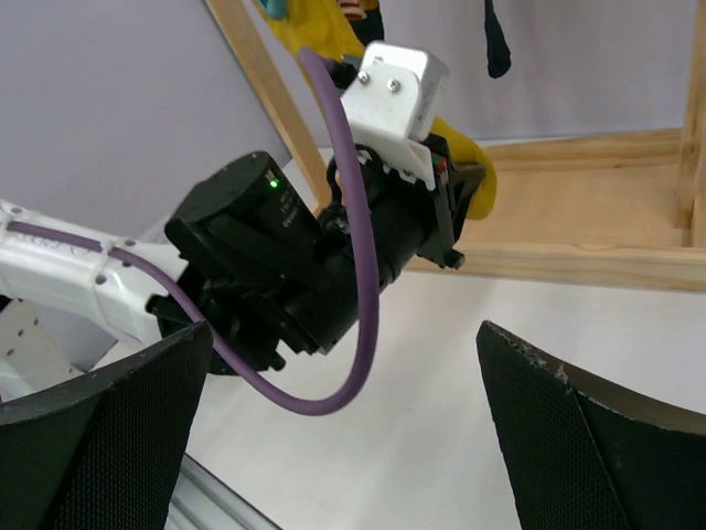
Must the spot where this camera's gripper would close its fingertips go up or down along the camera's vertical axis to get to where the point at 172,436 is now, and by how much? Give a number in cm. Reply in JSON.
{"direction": "down", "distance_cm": 2.5}

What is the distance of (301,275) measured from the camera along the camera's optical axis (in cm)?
23.1

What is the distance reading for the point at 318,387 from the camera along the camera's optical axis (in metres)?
0.558

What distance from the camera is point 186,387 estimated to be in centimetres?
12.6

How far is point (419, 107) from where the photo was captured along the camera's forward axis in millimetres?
211

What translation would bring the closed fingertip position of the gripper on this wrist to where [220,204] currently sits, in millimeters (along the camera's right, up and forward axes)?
(-60, 51, 60)

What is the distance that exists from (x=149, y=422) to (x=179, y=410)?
0.055 feet

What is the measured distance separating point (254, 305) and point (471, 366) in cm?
32.6

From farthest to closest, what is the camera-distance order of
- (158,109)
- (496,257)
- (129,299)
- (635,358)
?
(158,109) > (496,257) > (635,358) > (129,299)

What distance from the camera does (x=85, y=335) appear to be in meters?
0.848

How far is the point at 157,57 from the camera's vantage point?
2.887 feet

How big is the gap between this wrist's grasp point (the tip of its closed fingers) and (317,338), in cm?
10.2

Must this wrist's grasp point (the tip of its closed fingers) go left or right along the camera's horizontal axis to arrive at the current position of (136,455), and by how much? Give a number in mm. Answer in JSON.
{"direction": "left", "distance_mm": 46}

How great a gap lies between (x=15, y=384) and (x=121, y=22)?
0.707 m

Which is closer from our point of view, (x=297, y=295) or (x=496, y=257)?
(x=297, y=295)

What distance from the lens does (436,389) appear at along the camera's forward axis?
0.489 meters

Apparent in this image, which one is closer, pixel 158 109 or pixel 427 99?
pixel 427 99

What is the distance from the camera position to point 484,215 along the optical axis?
0.367 m

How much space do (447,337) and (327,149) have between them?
0.661 metres

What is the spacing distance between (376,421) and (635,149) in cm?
49.8

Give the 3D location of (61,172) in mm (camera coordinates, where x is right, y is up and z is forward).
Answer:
(-533, 175, 781)

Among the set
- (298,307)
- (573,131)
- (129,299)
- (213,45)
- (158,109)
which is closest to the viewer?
(298,307)

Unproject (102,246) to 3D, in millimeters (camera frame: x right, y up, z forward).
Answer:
(-168, 15, 287)

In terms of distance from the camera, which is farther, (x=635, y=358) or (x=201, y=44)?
(x=201, y=44)

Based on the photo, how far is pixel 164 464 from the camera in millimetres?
112

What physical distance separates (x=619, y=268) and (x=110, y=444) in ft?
1.673

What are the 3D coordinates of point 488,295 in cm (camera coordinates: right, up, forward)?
(17.3, -3.4, 55.2)
